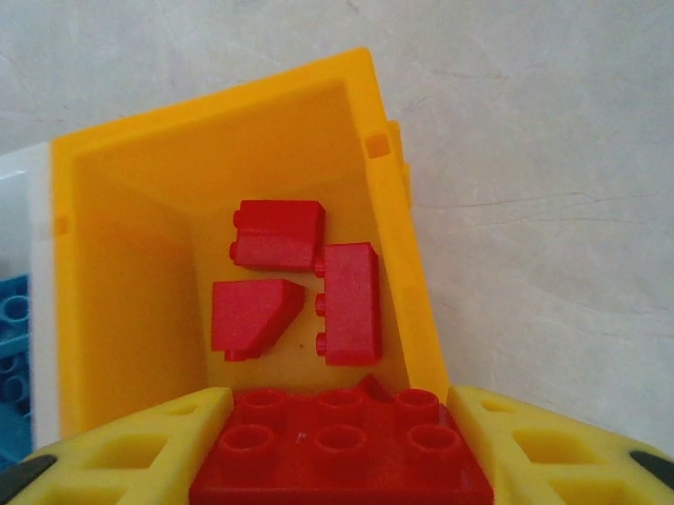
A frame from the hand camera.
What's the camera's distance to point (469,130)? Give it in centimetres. approx. 19.6 centimetres
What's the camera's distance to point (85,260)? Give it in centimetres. approx. 14.1 centimetres
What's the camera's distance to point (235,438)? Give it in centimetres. approx. 7.3 centimetres
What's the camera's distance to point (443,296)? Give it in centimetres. approx. 18.7 centimetres
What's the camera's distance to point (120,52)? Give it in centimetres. approx. 24.9 centimetres
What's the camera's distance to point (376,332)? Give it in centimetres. approx. 16.3 centimetres
